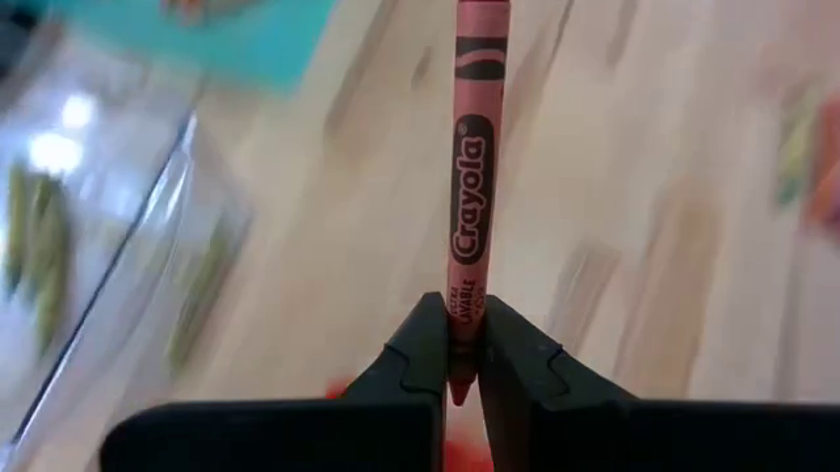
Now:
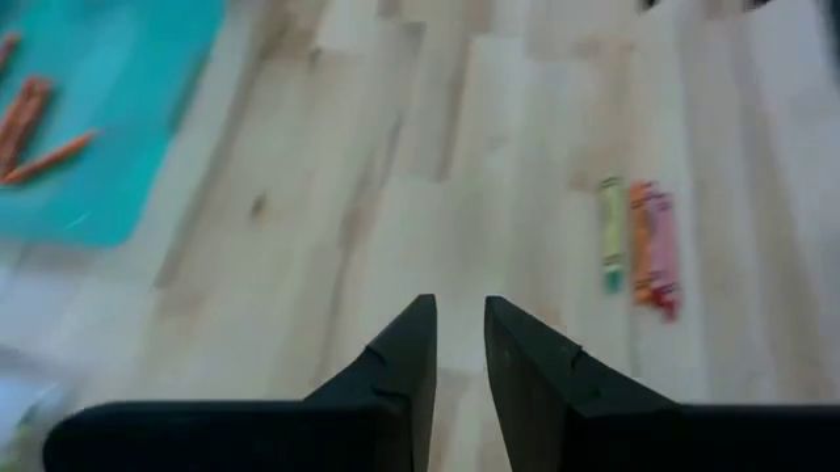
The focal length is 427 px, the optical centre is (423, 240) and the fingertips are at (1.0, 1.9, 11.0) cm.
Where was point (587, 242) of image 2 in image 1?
[764, 142]
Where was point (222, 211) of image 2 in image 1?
[386, 69]
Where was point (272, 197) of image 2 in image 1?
[434, 62]
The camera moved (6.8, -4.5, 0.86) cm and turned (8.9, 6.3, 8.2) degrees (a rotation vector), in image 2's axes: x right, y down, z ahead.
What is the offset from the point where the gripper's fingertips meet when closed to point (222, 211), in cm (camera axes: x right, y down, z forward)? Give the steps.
In image 1: (386, 69)
Lens distortion: small
With the camera's turn undone = (386, 69) rotated by (-8.9, -6.3, -8.2) degrees = (322, 149)
Shift in x = 322 − 222 = 100 px
Pixels from centre = 322 − 423 = -101 px
Depth = (focal length × move right − pixels from centre × move ahead) / shift = (427 × 6.8 − (-101) × 0.86) / 100 = (2903.6 − (-86.86)) / 100 = 2990.46 / 100 = 29.9 cm
Right of the camera = (x − centre x) × depth / focal length = (222 − 423) × 29.9 / 427 = -14.1 cm
Down from the camera = (y − centre y) × depth / focal length = (211 − 240) × 29.9 / 427 = -2.0 cm
Offset = (right, down, depth) − fingertips = (-14.1, -2.0, 29.9) − (1.0, 1.9, 11.0) = (-15.1, -3.9, 18.9) cm
Is that point where the fingertips would close? no
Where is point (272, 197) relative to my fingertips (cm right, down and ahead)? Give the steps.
In image 1: (434, 62)
Lens distortion: small
With the camera's turn undone = (434, 62) rotated by (-8.9, -6.3, -8.2) degrees = (368, 138)
Shift in x = 368 − 272 = 96 px
Pixels from centre = 368 − 423 = -55 px
Depth = (focal length × move right − pixels from centre × move ahead) / shift = (427 × 6.8 − (-55) × 0.86) / 96 = (2903.6 − (-47.3)) / 96 = 2950.9 / 96 = 30.7 cm
Right of the camera = (x − centre x) × depth / focal length = (272 − 423) × 30.7 / 427 = -10.9 cm
Down from the camera = (y − centre y) × depth / focal length = (197 − 240) × 30.7 / 427 = -3.1 cm
Offset = (right, down, depth) − fingertips = (-10.9, -3.1, 30.7) − (1.0, 1.9, 11.0) = (-11.9, -5.0, 19.7) cm
Is that point where the fingertips would close? no
